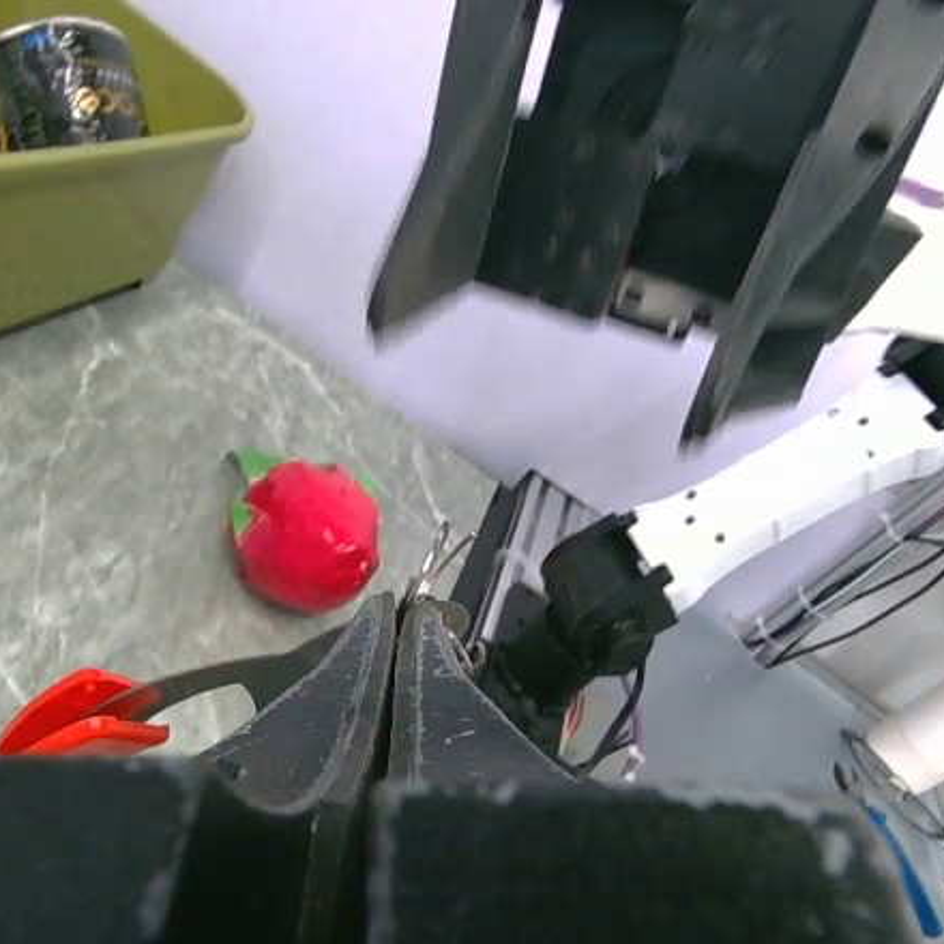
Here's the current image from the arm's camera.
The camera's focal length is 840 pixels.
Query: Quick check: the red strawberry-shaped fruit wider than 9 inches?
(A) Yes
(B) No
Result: (B) No
